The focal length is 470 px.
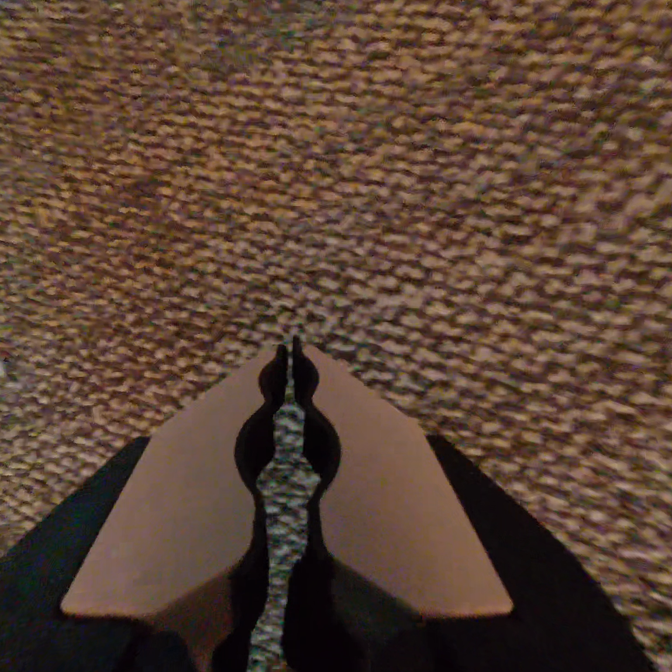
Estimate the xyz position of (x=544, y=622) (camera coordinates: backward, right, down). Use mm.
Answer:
(-62, 27, 39)

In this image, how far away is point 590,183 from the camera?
0.190 metres

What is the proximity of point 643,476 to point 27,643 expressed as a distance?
0.179 meters

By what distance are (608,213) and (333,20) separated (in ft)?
0.478

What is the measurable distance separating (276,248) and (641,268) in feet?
0.450

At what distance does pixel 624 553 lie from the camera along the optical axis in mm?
158

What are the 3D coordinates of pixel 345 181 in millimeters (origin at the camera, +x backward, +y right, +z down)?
(-212, 2, -64)

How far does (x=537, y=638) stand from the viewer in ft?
0.195

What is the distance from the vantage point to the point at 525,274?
0.187 meters

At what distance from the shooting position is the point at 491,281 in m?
0.189

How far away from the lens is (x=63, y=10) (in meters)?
0.275

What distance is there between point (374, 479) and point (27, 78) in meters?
0.312

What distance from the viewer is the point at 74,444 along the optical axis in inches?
8.42

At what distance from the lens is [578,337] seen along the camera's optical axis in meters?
0.178

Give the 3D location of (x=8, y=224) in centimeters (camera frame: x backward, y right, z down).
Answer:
(-25.3, -18.2, -6.0)

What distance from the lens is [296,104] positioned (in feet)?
0.742

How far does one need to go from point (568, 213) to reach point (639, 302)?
0.041 m
